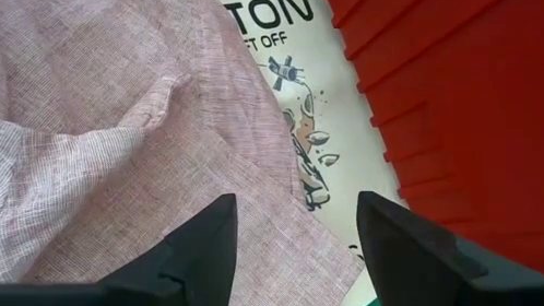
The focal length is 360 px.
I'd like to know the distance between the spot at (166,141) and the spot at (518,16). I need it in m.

roughly 0.217 m

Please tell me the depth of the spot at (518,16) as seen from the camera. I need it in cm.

roughly 18.5 cm

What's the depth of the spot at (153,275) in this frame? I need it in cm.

roughly 6.0 cm

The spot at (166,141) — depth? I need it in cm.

roughly 24.5 cm

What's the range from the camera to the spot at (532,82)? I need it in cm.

roughly 18.8 cm

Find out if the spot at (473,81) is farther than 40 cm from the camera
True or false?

false

